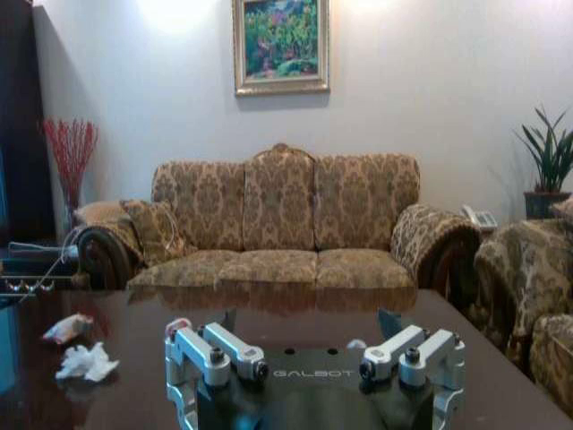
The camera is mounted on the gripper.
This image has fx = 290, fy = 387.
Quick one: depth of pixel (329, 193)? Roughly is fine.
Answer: 2.1m.
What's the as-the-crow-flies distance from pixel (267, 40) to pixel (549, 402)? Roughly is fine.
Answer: 2.4m.
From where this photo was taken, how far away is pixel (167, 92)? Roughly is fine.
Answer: 2.5m.
